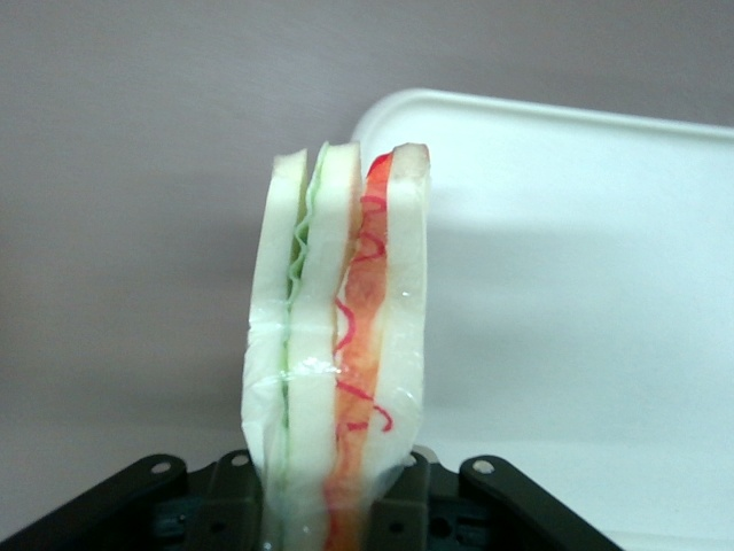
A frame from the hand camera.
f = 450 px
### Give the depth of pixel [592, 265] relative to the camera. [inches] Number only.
9.6

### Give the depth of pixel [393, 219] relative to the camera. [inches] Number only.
5.1

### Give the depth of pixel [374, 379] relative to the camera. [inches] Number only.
4.6

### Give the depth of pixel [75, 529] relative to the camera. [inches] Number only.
3.6

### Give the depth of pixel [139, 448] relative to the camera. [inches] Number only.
10.6

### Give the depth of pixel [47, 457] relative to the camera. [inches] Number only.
10.6

